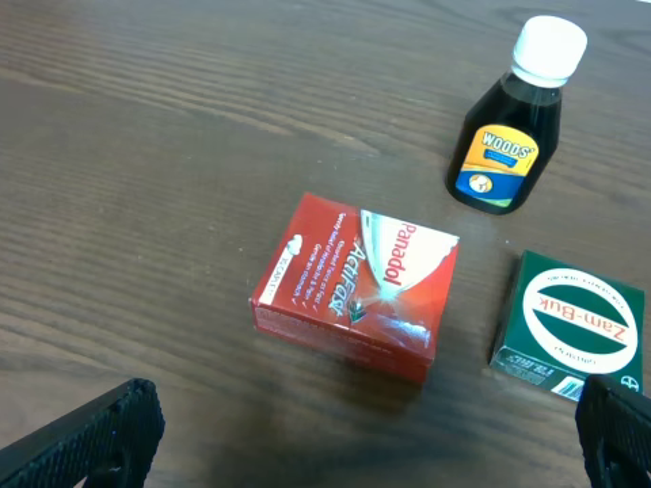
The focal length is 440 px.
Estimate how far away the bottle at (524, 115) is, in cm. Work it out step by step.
True size ≈ 4.3 cm
Edges: (485, 96), (558, 133)
Size in the image = √((558 − 485)² + (133 − 96)²) = 82 px
Distance from the camera = focal length × true size / size in the image = 440 × 4.3 / 82 = 23.1 cm
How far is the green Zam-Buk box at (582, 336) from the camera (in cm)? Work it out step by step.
True size ≈ 6.5 cm
Edges: (505, 309), (642, 357)
Size in the image = √((642 − 505)² + (357 − 309)²) = 145 px
Distance from the camera = focal length × true size / size in the image = 440 × 6.5 / 145 = 19.7 cm
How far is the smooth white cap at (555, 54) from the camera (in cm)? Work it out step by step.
True size ≈ 3.1 cm
Edges: (519, 36), (577, 65)
Size in the image = √((577 − 519)² + (65 − 36)²) = 65 px
Distance from the camera = focal length × true size / size in the image = 440 × 3.1 / 65 = 21.0 cm
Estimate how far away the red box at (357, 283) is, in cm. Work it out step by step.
True size ≈ 8.4 cm
Edges: (274, 256), (443, 311)
Size in the image = √((443 − 274)² + (311 − 256)²) = 178 px
Distance from the camera = focal length × true size / size in the image = 440 × 8.4 / 178 = 20.8 cm
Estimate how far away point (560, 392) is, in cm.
21.1
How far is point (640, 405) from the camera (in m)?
0.074
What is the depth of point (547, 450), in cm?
19.9
